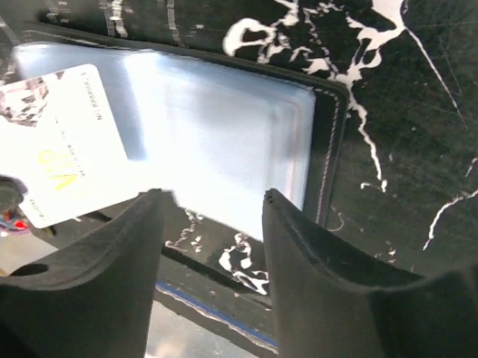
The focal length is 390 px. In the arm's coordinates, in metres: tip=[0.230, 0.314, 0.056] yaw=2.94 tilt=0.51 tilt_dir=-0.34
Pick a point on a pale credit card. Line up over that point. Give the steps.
Pale credit card: at (38, 126)
Spot straight below the gripper: (244, 146)
Gap right in the picture ≈ -0.075 m
Gap up in the picture ≈ 0.010 m
Picture right, in the arm's axes = (cos(yaw), sin(yaw)) = (cos(2.94), sin(2.94)) = (-0.980, 0.200)
Picture up, in the arm's axes = (-sin(yaw), cos(yaw)) = (-0.200, -0.980)
Move = gap right · picture right + gap up · picture up = -0.075 · (-0.980, 0.200) + 0.010 · (-0.200, -0.980) = (0.071, -0.025) m
Target = tip + move = (0.230, 0.314) + (0.071, -0.025) = (0.301, 0.289) m
Distance to move = √(0.071² + (-0.025)²) = 0.075 m
Lined up before the move (within 0.02 m)? 0.075 ≥ 0.02, so no
